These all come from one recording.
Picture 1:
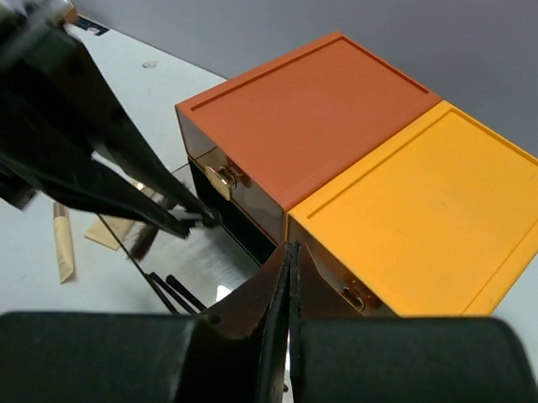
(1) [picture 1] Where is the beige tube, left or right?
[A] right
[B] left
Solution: B
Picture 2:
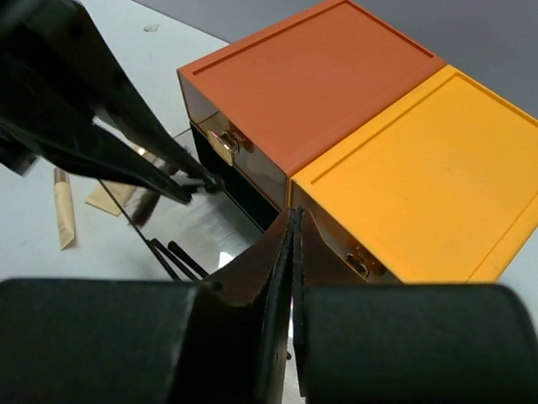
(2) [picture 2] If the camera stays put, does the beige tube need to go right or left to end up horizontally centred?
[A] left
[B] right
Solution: B
